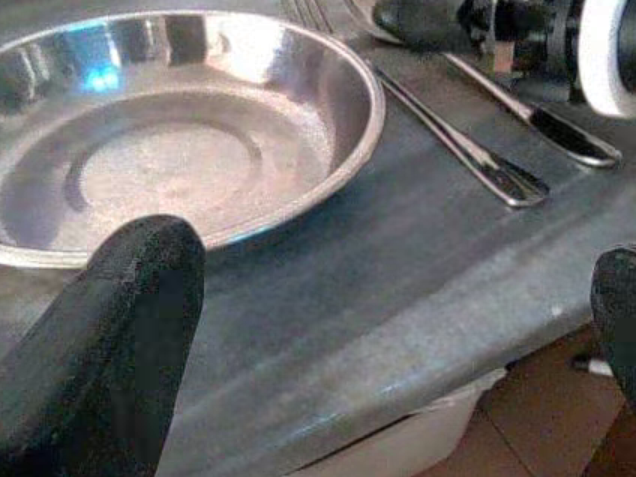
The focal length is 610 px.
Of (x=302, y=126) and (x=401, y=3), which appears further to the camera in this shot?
(x=401, y=3)

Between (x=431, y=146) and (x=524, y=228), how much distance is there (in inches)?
2.07

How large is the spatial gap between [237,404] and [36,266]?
0.196ft

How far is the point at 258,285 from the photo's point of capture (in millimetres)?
184

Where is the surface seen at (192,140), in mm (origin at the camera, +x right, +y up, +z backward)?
(-48, 38, -235)

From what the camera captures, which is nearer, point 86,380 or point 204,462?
point 86,380

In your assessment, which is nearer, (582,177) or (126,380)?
(126,380)

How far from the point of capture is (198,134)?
0.778ft

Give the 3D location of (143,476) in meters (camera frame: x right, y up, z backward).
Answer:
(-0.022, -0.030, -0.078)

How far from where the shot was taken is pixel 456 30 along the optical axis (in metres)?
0.238

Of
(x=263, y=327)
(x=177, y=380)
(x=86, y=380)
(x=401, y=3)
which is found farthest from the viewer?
(x=401, y=3)

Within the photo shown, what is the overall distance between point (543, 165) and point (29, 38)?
201 mm

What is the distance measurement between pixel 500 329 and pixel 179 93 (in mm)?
159

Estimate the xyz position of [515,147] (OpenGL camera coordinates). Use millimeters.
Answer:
(76, 35, -230)

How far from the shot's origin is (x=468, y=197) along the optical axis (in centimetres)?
21.1

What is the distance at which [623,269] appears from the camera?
0.089 meters

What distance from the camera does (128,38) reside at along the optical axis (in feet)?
0.823

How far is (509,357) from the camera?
172 millimetres

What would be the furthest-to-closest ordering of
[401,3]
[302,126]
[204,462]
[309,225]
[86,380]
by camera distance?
1. [401,3]
2. [302,126]
3. [309,225]
4. [204,462]
5. [86,380]

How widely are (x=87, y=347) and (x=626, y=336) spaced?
7.3 cm

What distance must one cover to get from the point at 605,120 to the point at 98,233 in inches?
7.78

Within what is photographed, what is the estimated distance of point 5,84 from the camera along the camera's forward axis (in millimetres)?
228

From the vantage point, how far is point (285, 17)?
1.068ft
